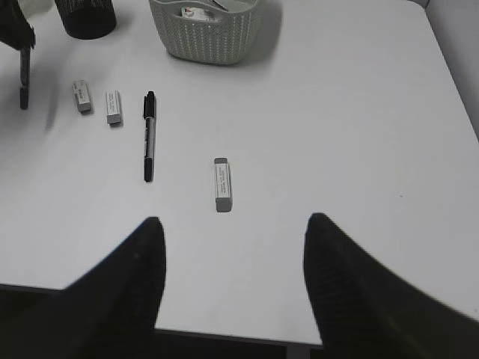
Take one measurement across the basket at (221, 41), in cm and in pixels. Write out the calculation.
True size ≈ 13.4 cm
Opposite edges: (158, 32), (257, 32)
Size in the image = 257 - 158 = 99 px
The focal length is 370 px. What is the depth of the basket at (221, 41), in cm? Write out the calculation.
Distance from the camera = focal length × true size / size in the image = 370 × 13.4 / 99 = 50.1 cm
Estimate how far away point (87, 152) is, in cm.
42.3
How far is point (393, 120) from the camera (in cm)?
46.9
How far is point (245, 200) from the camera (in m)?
0.390
